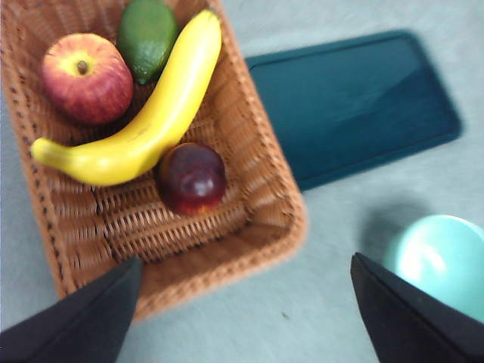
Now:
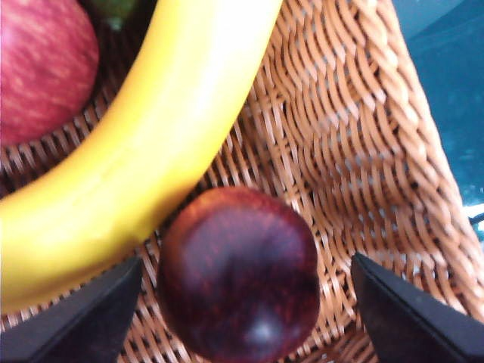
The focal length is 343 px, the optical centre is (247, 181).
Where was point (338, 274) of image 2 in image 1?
[241, 200]
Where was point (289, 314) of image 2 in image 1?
[212, 181]
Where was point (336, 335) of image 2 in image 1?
[240, 228]
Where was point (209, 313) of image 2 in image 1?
[182, 180]
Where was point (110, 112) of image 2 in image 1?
[139, 114]
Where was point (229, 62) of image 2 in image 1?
[190, 95]
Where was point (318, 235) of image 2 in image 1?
[231, 182]
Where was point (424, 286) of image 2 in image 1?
[270, 185]
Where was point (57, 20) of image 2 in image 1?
[127, 76]
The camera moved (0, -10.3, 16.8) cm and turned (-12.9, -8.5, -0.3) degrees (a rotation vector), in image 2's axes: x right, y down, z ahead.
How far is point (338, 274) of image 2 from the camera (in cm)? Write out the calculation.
Same point in image 1: (241, 200)
Lens distortion: small
With the camera's turn undone = (241, 200) rotated by (12.9, 8.5, 0.3) degrees = (293, 122)
Parallax in y = 122 − 274 = -152 px
Pixels from centre = 122 − 181 = -59 px
Depth = (focal length × move down − pixels from centre × move ahead) ÷ parallax = (343 × (-10.3) − (-59) × 16.8) ÷ (-152) = (-3532.9 − (-991.2)) ÷ (-152) = -2541.7 ÷ (-152) = 16.7 cm
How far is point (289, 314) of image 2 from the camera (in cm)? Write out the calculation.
Same point in image 1: (212, 181)
Lens distortion: small
With the camera's turn undone = (212, 181) rotated by (12.9, 8.5, 0.3) degrees = (263, 102)
Parallax in y = 102 − 314 = -212 px
Pixels from centre = 102 − 181 = -79 px
Depth = (focal length × move down − pixels from centre × move ahead) ÷ parallax = (343 × (-10.3) − (-79) × 16.8) ÷ (-212) = (-3532.9 − (-1327.2)) ÷ (-212) = -2205.7 ÷ (-212) = 10.4 cm
